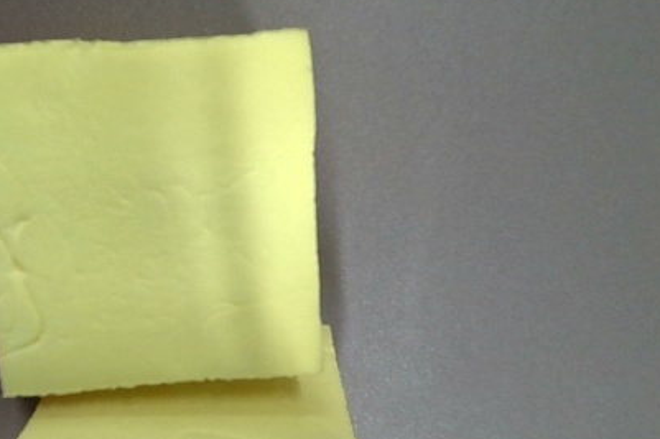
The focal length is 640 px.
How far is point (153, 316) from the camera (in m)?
0.116
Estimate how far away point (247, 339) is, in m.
0.117
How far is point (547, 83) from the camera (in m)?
0.169
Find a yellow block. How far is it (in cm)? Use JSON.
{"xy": [144, 170], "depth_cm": 11.1}
